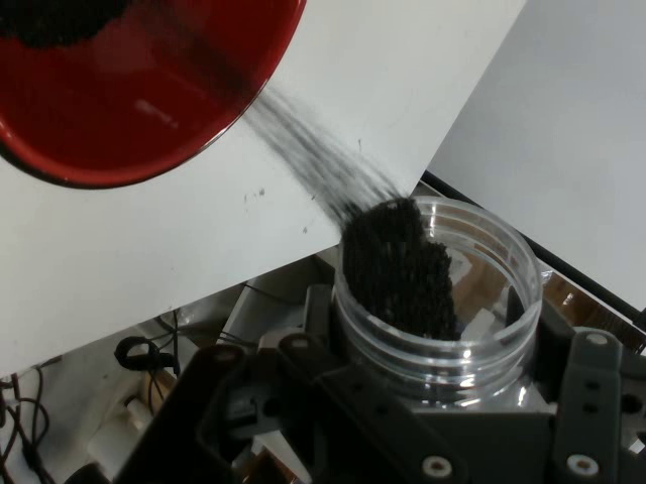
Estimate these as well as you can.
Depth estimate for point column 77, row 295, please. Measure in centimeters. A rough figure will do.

38 cm

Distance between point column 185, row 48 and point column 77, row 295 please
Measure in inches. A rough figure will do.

7 in

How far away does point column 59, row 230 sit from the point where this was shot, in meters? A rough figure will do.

0.33 m

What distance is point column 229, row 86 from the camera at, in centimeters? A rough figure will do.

28 cm

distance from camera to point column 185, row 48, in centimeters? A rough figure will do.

28 cm

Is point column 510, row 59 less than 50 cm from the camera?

No

